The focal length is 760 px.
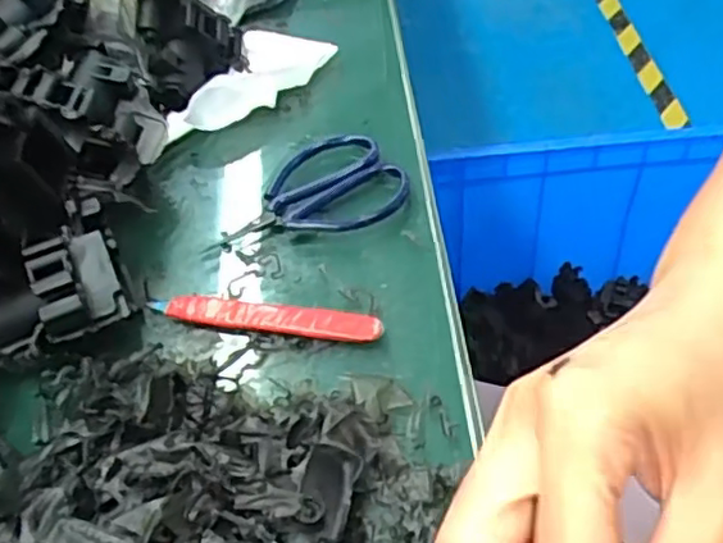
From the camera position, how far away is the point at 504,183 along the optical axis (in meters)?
1.14

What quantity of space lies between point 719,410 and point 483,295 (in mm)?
1132

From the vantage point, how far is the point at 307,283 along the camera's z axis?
0.39 m

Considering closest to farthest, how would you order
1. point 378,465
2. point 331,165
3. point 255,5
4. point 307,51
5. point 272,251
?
point 378,465 < point 272,251 < point 331,165 < point 307,51 < point 255,5

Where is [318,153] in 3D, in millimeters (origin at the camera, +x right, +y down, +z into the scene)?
(-25, -70, 450)

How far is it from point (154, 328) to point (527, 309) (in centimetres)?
97.6

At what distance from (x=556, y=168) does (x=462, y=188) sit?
141 millimetres

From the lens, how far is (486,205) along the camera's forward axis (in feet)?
3.84

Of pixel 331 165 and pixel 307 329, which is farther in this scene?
pixel 331 165

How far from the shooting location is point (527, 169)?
111.4 centimetres

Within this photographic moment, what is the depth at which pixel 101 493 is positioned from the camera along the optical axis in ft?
0.91

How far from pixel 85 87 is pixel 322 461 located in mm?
244

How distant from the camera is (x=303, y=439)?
311mm

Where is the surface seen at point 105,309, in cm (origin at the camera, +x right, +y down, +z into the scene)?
(-11.6, 1.7, 34.5)

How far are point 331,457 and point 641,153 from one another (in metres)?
0.93

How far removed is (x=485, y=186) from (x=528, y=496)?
0.98m

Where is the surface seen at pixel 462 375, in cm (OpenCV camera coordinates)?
(4.5, 4.7, 34.2)

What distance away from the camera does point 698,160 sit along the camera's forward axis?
1.10 metres

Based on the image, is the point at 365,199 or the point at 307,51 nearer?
the point at 365,199

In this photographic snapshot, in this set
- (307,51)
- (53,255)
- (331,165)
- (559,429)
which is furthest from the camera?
(307,51)

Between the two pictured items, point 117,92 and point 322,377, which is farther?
point 117,92

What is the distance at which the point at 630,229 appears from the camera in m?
1.22

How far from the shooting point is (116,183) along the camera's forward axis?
1.309 feet
